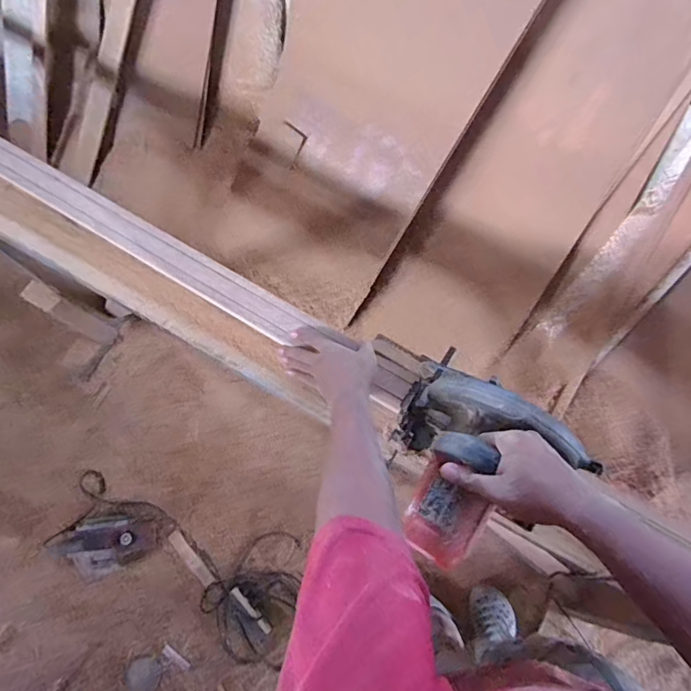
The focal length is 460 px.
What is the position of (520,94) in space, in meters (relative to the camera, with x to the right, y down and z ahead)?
(0.461, -0.661, 1.215)

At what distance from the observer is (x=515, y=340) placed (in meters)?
1.398

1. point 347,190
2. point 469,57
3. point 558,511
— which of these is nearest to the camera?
point 558,511

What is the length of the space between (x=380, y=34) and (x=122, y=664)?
1.901m

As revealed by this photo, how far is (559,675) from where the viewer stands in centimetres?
55.5

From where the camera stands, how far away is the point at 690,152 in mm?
1149

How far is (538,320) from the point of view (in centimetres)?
137.6

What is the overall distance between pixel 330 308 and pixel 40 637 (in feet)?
4.400

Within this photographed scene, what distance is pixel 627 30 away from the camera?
1064 millimetres

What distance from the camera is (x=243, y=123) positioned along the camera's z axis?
145.0 centimetres

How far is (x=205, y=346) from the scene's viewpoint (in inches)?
32.73

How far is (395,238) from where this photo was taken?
4.313 feet

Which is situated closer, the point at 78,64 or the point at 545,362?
the point at 545,362

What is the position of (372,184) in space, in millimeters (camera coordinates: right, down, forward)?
(74, -443, 1269)

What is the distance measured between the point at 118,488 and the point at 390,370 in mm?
1146

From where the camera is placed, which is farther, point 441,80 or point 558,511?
point 441,80

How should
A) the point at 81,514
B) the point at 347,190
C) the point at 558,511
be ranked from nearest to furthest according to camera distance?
the point at 558,511, the point at 347,190, the point at 81,514

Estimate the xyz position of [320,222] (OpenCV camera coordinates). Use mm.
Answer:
(-73, -365, 1369)

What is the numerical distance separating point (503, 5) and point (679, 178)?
24.04 inches

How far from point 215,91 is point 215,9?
0.251m

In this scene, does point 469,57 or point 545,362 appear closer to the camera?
point 469,57

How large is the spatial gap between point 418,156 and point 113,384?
123.1cm

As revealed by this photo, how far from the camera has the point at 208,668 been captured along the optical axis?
131.3 cm
